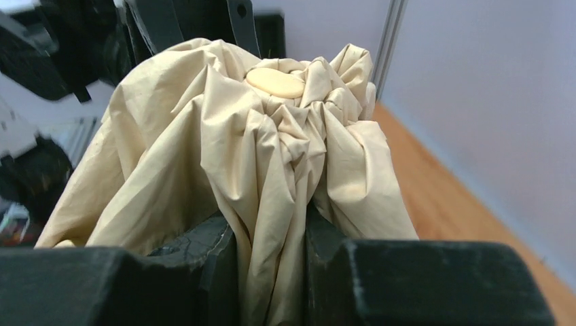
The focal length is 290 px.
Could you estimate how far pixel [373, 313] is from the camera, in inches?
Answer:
Approximately 1.2 in.
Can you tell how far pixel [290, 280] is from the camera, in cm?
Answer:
Approximately 8.6 cm.
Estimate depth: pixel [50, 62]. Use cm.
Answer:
Approximately 22.5 cm.
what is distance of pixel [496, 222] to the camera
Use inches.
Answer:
Approximately 21.0 in.
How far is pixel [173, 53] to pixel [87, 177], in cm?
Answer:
Approximately 6.3 cm.
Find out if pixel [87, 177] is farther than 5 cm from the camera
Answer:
Yes.
